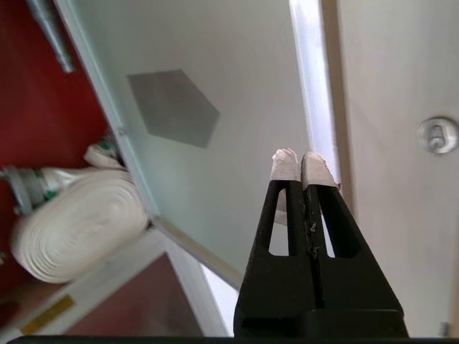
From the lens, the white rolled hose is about 682 mm away.
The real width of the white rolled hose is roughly 181 mm.
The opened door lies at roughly 455 mm from the camera.
